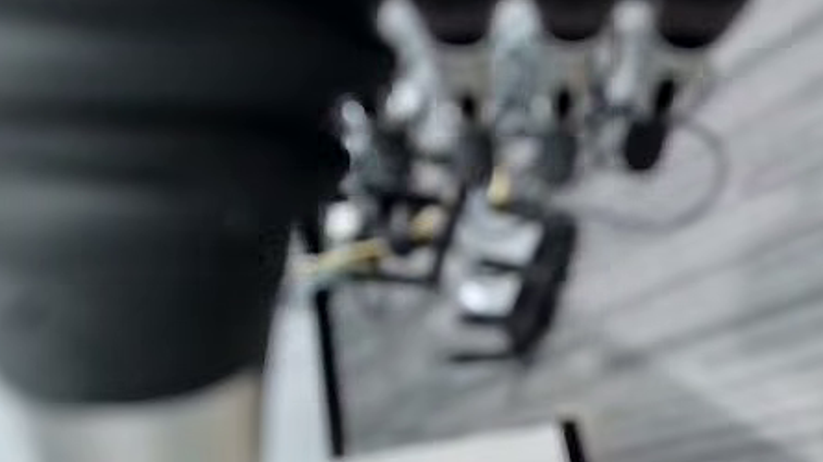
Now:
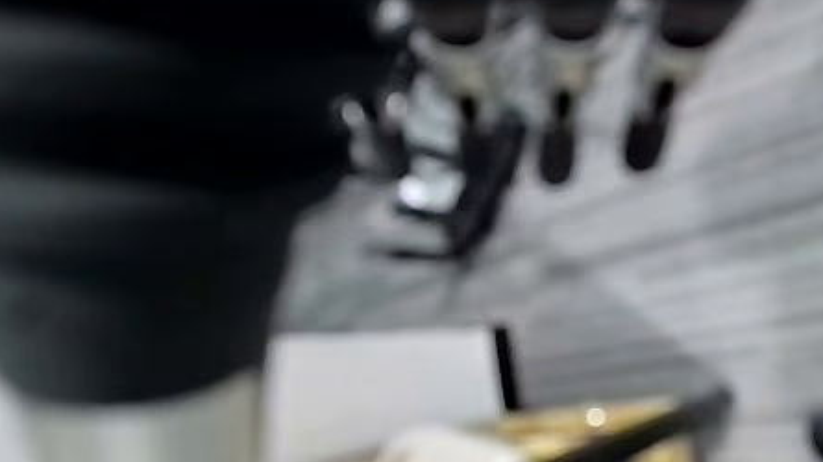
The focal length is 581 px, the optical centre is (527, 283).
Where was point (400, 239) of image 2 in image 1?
[463, 343]
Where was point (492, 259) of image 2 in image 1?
[553, 354]
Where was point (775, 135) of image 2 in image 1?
out of view
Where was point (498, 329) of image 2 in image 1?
[566, 424]
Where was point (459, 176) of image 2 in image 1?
[515, 278]
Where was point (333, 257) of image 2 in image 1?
[401, 366]
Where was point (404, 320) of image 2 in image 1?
[471, 421]
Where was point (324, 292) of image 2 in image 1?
[394, 399]
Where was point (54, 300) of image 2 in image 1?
on the gripper
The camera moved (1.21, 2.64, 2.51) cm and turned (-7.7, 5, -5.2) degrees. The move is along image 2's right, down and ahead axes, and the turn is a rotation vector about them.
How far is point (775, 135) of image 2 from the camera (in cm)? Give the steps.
In image 1: out of view, so can't triangulate
Depth by eye ≈ 68.5 cm
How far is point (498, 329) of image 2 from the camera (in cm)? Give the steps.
In image 1: (566, 424)
Lens distortion: small
With the camera's turn undone = (566, 424) rotated by (7.7, -5, 5.2) degrees = (506, 344)
Shift in y = 344 − 329 = 15 px
Pixels from centre = 344 − 283 = 61 px
Depth = (focal length × move down − pixels from centre × move ahead) ÷ shift = (581 × 2.64 − 61 × 2.51) ÷ 15 = (1533.84 − 153.11) ÷ 15 = 1380.73 ÷ 15 = 92.0 cm
